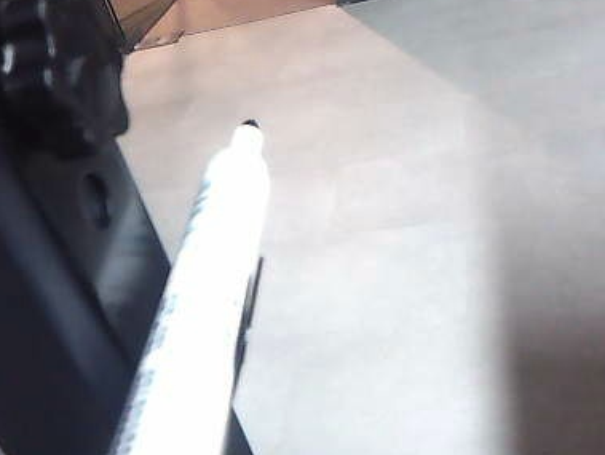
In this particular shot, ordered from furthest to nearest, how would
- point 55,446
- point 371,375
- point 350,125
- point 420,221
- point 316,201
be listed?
point 350,125, point 316,201, point 420,221, point 371,375, point 55,446

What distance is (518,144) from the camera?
1782 mm

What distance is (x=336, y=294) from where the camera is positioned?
4.954 feet

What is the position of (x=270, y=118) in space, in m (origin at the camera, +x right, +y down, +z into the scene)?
(-0.098, -0.334, 2.214)

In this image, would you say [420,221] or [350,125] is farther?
[350,125]

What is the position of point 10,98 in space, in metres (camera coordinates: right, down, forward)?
(-0.037, -0.016, 0.091)

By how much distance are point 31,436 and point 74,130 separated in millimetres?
57

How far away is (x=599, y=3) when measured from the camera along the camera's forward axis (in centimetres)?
234.6

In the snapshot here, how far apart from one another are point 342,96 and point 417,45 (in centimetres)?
36.8

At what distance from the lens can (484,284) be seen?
1.430 metres

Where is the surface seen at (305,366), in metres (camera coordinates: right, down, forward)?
(0.006, 0.262, 1.379)

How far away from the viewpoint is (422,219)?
64.39 inches

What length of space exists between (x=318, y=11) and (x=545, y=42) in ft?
3.321

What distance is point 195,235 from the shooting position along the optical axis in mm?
135

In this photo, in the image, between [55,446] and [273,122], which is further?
[273,122]

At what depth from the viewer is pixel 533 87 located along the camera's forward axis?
6.538 feet

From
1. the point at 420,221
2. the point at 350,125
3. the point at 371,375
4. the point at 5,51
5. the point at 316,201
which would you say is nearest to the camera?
the point at 5,51

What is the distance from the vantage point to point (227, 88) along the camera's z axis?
97.97 inches

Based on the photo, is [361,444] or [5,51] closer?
[5,51]

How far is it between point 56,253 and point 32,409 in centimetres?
3.2

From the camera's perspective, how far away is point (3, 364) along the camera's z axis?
0.112 m

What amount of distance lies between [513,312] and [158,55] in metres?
2.069

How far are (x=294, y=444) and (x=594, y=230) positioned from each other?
0.738 metres
